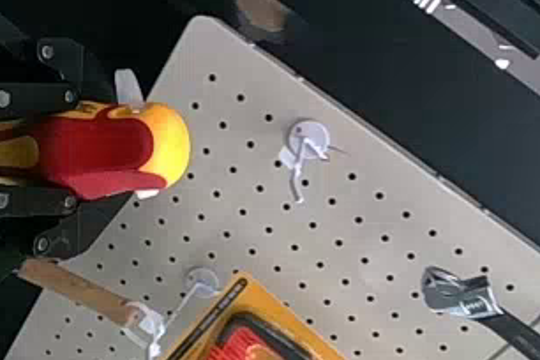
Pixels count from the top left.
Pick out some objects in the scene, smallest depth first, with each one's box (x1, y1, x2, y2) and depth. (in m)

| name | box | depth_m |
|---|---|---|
| wooden handle tool | [18, 259, 143, 328] | 0.280 |
| white pegboard hook | [281, 120, 332, 203] | 0.319 |

